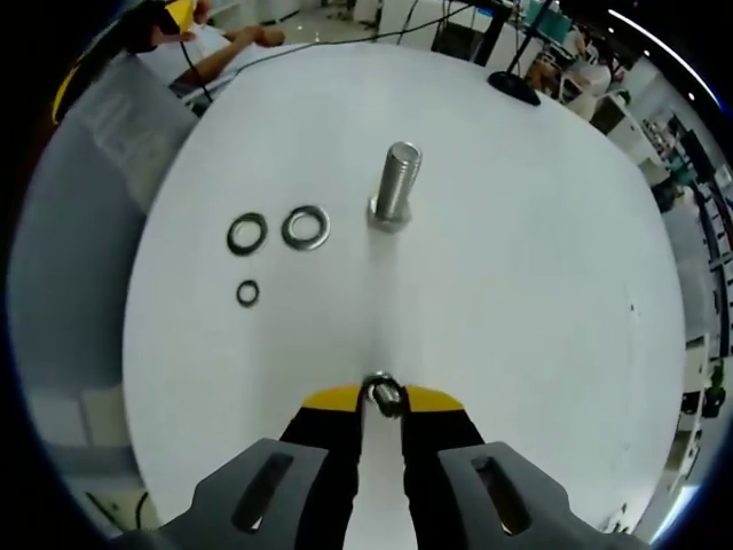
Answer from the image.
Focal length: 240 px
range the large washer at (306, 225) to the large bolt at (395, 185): 2.8 in
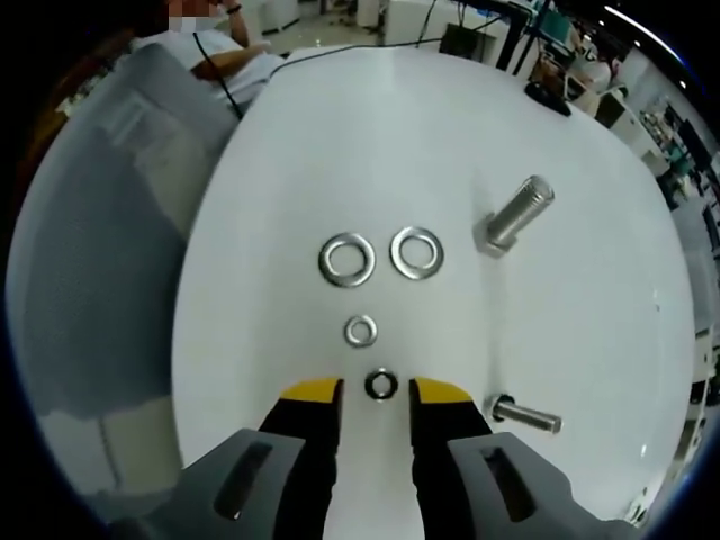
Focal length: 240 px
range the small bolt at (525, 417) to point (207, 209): 10.0 in
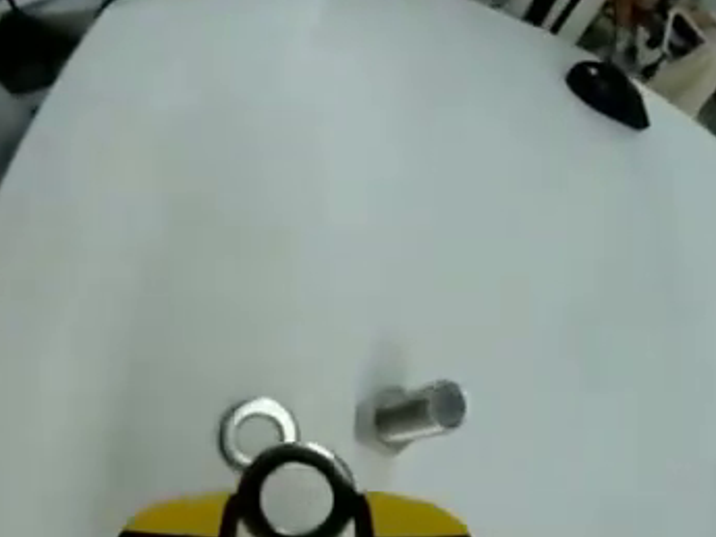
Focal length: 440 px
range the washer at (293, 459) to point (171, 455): 3.2 in
